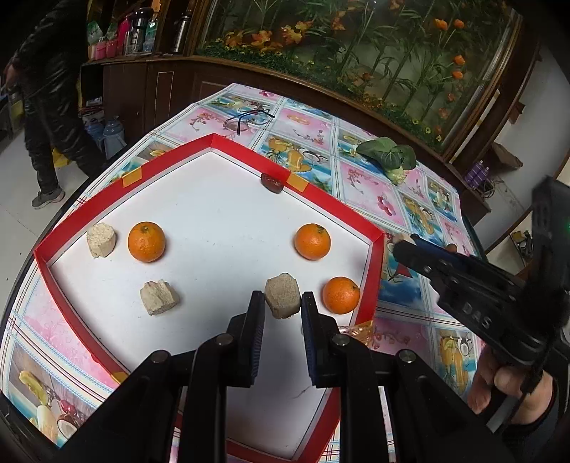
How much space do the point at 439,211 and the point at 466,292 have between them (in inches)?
19.12

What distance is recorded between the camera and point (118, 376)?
0.08 m

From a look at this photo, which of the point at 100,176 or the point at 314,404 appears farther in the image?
the point at 100,176

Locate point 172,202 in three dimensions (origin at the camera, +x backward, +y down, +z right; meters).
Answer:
(-0.199, -0.038, -0.110)

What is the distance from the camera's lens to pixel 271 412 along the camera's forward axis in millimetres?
120

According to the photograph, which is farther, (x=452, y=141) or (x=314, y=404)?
(x=452, y=141)

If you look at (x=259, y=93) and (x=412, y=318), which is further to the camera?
(x=259, y=93)

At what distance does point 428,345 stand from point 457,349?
7.9 centimetres

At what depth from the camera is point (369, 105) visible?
1.03m

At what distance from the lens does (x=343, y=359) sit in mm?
65

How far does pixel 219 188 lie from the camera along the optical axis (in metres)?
0.23

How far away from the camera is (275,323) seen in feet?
0.54

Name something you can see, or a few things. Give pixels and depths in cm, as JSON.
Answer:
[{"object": "beige chunk", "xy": [283, 295], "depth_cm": 11.5}]

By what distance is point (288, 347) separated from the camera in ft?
0.51

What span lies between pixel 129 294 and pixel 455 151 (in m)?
1.69

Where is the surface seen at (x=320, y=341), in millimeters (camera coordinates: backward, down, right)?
(-75, 37, 14)

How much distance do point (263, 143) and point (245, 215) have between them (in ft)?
0.59

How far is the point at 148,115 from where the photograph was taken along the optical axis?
1.02 metres
